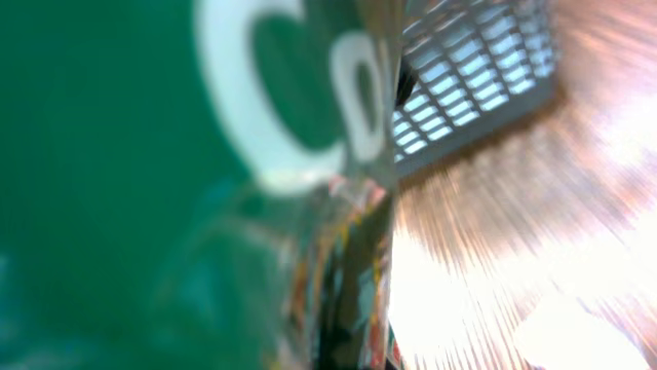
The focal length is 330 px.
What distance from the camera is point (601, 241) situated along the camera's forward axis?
0.996 feet

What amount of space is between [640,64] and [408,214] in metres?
0.31

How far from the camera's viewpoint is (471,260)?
37.4 centimetres

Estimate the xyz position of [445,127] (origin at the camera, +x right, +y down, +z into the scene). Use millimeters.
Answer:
(155, -72, 430)

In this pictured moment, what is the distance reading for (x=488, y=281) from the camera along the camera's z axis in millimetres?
350

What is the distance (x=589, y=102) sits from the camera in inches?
14.99

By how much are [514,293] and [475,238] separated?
7.4 cm

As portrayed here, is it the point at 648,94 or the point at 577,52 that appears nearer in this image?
the point at 648,94

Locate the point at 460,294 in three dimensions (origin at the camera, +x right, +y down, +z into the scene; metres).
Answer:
(0.147, 0.121, 0.362)

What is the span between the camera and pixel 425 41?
1.100 feet

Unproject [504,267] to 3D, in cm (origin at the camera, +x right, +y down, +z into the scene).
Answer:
(18.7, 8.8, 34.6)

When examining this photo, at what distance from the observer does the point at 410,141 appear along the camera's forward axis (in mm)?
443

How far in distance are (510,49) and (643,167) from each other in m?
0.17

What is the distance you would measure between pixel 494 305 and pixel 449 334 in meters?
0.06

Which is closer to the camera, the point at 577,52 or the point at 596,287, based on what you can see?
the point at 596,287

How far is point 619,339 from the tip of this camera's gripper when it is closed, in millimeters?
300

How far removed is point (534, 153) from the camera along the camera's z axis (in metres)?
0.39

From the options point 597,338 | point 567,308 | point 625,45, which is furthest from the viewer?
point 625,45

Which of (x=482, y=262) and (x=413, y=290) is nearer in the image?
(x=482, y=262)

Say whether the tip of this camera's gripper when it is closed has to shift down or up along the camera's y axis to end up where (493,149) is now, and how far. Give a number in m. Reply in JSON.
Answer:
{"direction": "up", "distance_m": 0.080}

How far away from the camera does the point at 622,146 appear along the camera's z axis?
0.33 metres

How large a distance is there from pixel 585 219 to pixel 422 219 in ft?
0.58

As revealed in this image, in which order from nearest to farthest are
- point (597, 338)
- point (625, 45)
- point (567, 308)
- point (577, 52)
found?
1. point (597, 338)
2. point (567, 308)
3. point (625, 45)
4. point (577, 52)

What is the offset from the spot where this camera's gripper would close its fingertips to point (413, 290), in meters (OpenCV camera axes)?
(0.106, 0.094, 0.308)

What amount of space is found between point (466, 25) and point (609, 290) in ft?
0.89

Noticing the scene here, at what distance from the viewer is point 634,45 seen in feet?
1.25
